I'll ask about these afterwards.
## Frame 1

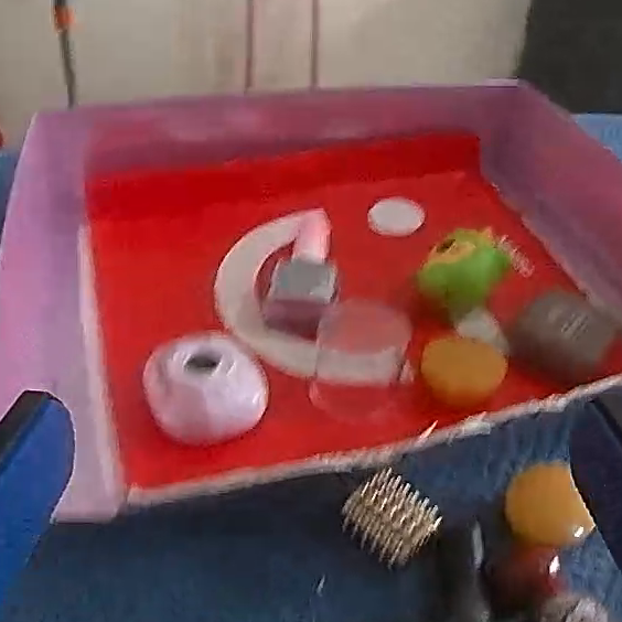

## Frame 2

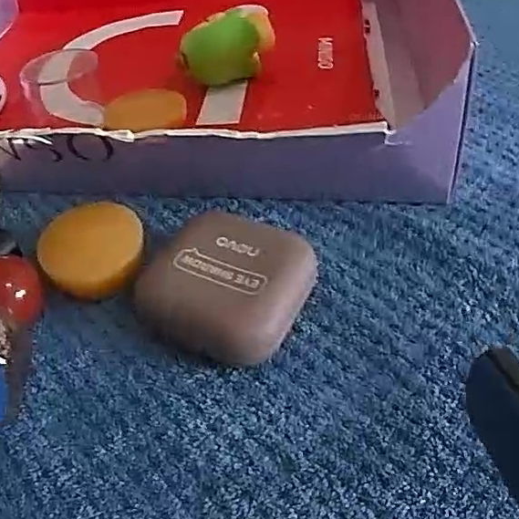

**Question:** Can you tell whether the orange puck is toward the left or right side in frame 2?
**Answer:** Left.

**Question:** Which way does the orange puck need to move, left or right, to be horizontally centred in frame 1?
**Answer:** Left.

